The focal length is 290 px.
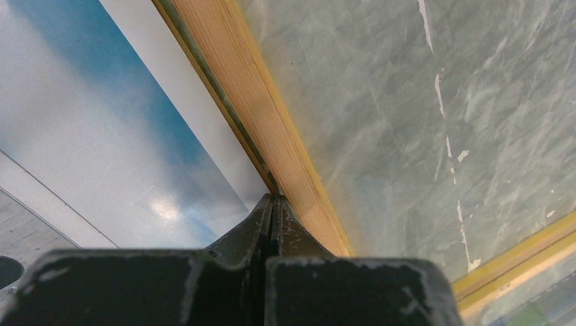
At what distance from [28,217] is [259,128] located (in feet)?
0.331

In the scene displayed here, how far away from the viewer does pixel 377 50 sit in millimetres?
136

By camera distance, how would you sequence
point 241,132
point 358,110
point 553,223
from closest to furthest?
point 241,132 < point 358,110 < point 553,223

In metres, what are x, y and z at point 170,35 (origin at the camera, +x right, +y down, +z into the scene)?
(-0.040, -0.044, 0.100)

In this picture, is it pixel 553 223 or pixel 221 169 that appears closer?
pixel 221 169

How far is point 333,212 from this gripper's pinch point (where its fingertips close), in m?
0.041

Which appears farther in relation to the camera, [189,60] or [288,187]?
[288,187]

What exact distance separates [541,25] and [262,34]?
15.5 cm

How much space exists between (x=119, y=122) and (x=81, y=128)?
0.013 meters

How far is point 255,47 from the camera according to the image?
115mm

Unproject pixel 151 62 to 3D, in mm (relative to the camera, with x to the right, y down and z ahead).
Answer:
(-48, -36, 103)

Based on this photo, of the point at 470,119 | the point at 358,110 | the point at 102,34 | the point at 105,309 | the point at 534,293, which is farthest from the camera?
the point at 534,293

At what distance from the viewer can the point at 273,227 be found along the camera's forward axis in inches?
3.91

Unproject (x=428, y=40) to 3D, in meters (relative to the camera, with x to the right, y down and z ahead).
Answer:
(0.069, -0.061, 0.141)

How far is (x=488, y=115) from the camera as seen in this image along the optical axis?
0.578 feet

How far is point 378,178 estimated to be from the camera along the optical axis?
0.565 ft

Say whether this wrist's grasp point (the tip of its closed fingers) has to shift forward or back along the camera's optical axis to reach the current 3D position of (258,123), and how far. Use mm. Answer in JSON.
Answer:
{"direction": "back", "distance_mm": 30}

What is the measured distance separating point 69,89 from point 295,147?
0.086 m

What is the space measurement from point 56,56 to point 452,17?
6.54 inches

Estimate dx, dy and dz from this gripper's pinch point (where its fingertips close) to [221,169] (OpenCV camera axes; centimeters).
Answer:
(-2.3, -1.5, -1.9)

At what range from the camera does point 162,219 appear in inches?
5.34

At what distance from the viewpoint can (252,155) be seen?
0.131m

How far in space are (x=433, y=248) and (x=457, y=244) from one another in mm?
25

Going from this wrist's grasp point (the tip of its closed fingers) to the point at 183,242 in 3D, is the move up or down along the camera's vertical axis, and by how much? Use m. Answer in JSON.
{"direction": "down", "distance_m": 0.021}

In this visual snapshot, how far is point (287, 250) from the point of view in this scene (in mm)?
79

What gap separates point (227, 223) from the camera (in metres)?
0.146

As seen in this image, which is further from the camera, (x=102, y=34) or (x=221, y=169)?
(x=221, y=169)
